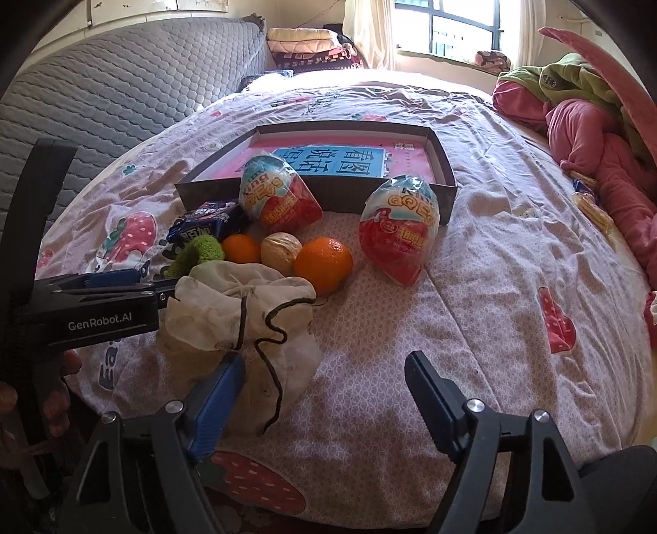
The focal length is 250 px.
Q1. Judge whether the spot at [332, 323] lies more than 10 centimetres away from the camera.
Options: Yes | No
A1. Yes

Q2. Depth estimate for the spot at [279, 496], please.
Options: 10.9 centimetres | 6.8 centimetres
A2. 10.9 centimetres

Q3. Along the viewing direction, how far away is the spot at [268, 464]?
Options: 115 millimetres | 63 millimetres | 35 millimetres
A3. 115 millimetres

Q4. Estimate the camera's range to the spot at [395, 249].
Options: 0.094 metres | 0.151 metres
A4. 0.151 metres

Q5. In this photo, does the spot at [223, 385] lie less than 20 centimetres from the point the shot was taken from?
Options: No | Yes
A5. Yes

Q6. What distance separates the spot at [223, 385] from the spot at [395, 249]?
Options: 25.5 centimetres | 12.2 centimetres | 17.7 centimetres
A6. 12.2 centimetres

